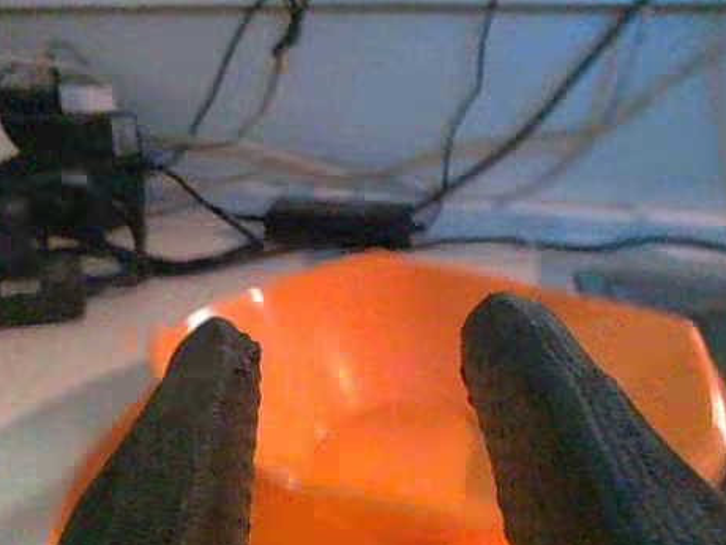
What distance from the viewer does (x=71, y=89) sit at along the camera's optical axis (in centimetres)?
57.1

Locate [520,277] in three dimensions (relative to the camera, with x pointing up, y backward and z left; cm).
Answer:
(-0.5, -51.8, -12.5)

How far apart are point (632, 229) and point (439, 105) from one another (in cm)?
20.1

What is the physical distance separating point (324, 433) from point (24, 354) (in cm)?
20.5

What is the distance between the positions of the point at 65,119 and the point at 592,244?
18.90 inches

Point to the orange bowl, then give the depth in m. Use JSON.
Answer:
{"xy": [362, 444], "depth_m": 0.273}

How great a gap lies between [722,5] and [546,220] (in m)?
0.202

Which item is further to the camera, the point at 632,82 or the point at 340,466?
the point at 632,82

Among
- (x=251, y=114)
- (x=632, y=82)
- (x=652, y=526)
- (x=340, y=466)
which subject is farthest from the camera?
(x=251, y=114)

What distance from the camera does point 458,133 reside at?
1.865ft

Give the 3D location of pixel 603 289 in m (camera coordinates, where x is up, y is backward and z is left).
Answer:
(-0.014, -0.497, -0.183)

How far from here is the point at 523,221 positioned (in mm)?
590

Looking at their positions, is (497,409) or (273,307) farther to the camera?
(273,307)

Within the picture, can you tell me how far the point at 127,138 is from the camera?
0.599 meters

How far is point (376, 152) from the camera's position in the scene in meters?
0.594

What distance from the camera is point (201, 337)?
0.093m

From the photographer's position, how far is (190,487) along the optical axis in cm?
6.3

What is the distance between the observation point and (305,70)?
58.8cm
